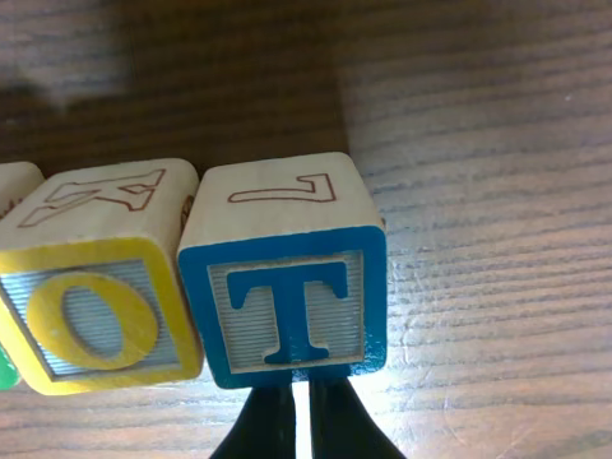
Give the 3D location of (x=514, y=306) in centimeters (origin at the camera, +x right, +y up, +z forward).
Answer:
(5.3, -2.0, 10.8)

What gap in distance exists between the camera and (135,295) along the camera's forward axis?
6.0 centimetres

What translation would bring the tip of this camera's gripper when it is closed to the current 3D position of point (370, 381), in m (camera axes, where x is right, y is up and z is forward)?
(0.023, -0.009, 0.023)

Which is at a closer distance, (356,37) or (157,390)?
(356,37)

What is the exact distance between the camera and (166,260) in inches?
2.31

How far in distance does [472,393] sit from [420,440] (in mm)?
25

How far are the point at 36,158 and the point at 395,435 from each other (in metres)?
0.125

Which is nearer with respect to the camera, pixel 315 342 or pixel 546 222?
pixel 315 342

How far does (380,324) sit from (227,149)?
44 mm

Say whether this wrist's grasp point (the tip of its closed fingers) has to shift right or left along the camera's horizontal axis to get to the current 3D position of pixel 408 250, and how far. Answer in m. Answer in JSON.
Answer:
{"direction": "right", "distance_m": 0.028}

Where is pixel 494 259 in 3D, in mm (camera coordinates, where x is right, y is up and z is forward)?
(45, -7, 100)

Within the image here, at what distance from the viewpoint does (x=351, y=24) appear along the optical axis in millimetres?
73

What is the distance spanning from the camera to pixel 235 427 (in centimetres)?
6.1

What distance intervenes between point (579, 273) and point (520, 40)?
60 mm

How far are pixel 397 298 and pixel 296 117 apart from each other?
0.052m

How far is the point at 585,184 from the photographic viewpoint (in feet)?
0.301

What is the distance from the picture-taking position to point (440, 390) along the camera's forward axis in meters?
0.122

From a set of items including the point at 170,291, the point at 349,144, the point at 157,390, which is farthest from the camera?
the point at 157,390

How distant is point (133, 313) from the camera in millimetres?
62

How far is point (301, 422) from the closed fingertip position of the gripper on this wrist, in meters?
0.038

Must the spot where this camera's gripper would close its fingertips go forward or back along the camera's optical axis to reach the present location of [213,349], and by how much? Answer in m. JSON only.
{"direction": "back", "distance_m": 0.029}

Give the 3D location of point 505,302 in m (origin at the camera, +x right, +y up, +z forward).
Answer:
(0.050, -0.019, 0.107)

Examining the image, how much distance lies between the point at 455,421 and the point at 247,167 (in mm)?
104

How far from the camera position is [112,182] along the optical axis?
0.072 m

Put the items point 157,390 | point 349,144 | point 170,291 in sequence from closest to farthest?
1. point 170,291
2. point 349,144
3. point 157,390

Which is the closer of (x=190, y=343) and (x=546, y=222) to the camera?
(x=190, y=343)

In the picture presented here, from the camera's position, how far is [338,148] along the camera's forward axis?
0.083 metres
